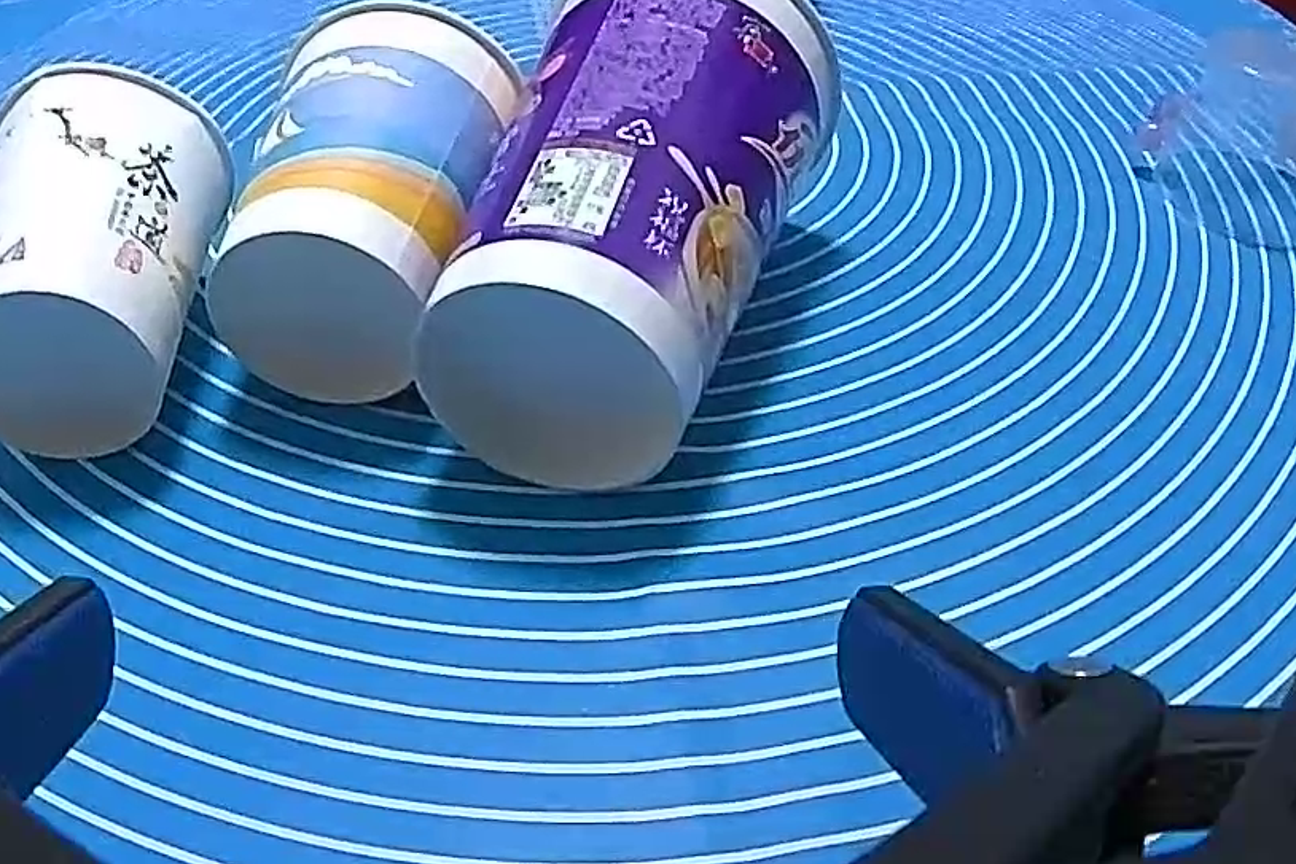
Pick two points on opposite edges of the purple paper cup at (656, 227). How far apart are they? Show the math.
Physical size ≈ 5.7 cm
Endpoints: (494, 155), (756, 271)
Apparent size = √((756 - 494)² + (271 - 155)²) = 287 px
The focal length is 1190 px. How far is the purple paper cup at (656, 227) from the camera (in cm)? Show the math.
Depth = focal length · physical size / apparent size = 1190 · 5.7 / 287 = 23.6 cm
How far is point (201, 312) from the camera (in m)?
0.300
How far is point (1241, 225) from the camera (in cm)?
29.7
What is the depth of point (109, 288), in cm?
23.2
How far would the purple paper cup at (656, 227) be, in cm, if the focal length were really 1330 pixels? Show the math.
Depth = focal length · physical size / apparent size = 1330 · 5.7 / 287 = 26.4 cm
